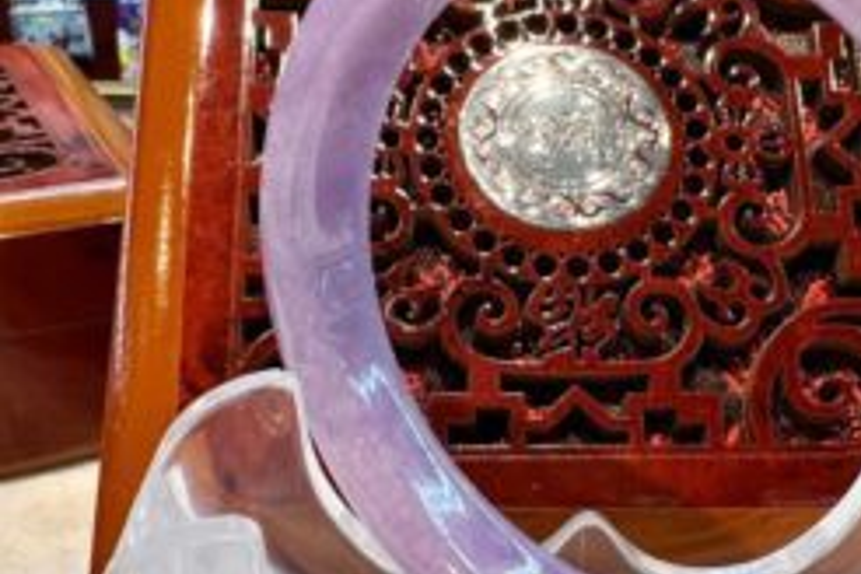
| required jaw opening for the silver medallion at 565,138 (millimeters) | 23 |
